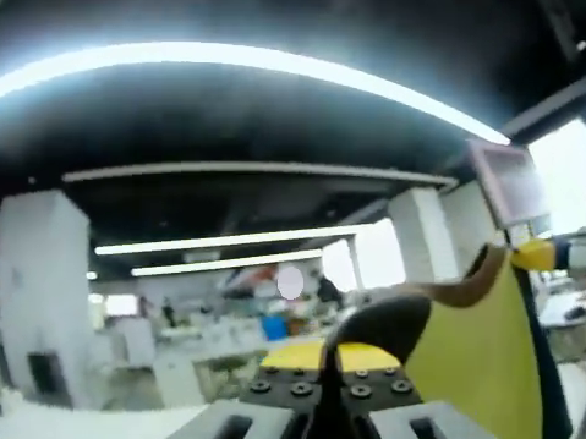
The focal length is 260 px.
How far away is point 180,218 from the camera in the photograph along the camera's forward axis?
3.97 m

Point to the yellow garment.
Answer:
[477,367]

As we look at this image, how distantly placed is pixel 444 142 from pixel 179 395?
4.59m

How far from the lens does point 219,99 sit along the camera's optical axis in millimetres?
2176

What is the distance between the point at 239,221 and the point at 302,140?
219.7 centimetres

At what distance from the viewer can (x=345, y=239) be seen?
7.60 m

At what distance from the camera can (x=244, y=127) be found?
2.62 m

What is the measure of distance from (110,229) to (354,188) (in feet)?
13.92

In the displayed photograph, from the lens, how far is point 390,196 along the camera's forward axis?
489.5cm

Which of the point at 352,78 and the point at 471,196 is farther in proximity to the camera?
the point at 471,196

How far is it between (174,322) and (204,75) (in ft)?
19.50

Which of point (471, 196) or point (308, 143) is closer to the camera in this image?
point (308, 143)

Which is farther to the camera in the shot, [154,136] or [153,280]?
[153,280]

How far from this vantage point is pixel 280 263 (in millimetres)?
7114

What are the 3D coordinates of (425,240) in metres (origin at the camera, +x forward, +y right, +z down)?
(4.114, 2.294, 0.353)

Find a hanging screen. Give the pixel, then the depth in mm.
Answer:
[502, 184], 673 mm

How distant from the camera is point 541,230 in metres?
1.06

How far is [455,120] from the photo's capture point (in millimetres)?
2180

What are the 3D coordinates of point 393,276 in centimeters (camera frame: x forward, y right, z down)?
(603.8, 248.4, 143.6)
